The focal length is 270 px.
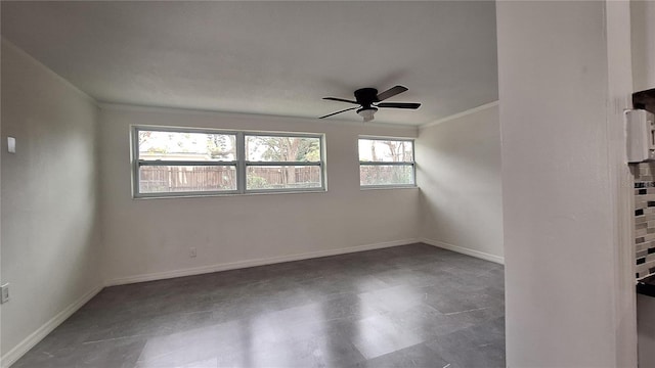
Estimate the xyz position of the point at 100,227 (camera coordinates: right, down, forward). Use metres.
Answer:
(-2.80, 0.54, 3.28)

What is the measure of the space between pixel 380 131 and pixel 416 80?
207 centimetres

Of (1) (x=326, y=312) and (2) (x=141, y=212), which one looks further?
(2) (x=141, y=212)

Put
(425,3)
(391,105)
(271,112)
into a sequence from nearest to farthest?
(425,3) < (391,105) < (271,112)

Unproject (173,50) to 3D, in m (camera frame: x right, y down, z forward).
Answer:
(-1.23, -1.06, 2.11)

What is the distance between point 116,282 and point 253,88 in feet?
9.76

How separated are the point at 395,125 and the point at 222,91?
3.20m

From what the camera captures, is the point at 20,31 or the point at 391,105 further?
the point at 391,105

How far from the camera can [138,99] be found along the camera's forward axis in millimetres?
3193

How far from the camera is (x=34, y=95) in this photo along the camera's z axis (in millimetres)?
2197

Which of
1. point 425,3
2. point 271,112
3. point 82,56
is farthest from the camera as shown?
point 271,112

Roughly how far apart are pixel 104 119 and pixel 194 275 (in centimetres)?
230

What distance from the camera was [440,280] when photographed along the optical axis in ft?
10.6

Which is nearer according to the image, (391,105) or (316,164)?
(391,105)

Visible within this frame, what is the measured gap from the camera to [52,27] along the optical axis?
1.77m

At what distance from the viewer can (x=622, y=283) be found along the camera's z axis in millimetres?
494

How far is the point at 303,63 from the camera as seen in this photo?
7.84 feet

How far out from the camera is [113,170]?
3.36 metres

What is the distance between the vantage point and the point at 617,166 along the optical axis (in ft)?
1.62

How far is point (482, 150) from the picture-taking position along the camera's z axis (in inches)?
159

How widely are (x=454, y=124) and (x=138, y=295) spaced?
199 inches

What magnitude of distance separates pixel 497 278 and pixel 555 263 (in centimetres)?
326

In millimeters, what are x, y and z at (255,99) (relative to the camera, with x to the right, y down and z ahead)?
(-905, -1058, 3324)
